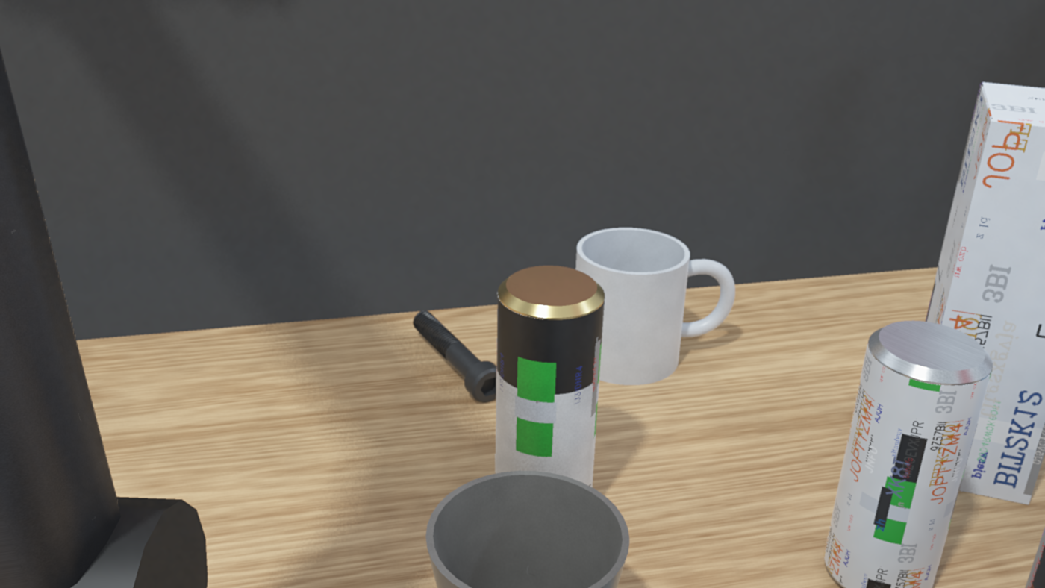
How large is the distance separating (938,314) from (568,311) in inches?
8.76

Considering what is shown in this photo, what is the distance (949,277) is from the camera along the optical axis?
534mm

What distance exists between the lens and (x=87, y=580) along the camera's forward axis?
293 millimetres

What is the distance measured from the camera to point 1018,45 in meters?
0.92

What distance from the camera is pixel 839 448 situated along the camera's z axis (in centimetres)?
60.7

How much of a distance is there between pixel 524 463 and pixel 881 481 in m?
0.17

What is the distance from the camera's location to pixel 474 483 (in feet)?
1.47

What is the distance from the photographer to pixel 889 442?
17.74 inches

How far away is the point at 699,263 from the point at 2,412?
0.49 metres

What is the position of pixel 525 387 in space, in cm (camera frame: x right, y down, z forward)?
(0.1, 4.6, 49.4)

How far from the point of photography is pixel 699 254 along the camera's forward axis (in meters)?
0.95

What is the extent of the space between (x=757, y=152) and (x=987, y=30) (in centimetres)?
23.5

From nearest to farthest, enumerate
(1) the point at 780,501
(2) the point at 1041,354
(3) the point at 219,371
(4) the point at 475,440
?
(2) the point at 1041,354 → (1) the point at 780,501 → (4) the point at 475,440 → (3) the point at 219,371

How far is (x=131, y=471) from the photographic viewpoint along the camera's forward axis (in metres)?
0.57

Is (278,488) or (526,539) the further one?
(278,488)

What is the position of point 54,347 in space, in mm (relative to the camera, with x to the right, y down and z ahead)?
(-123, 14, 264)

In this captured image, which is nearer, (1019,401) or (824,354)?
(1019,401)
